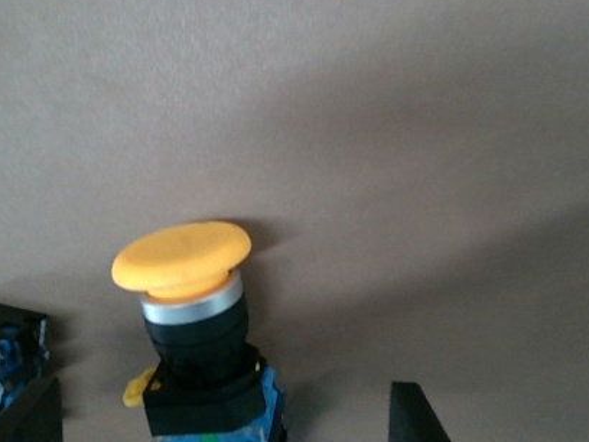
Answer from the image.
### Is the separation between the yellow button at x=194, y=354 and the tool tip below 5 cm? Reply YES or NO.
YES.

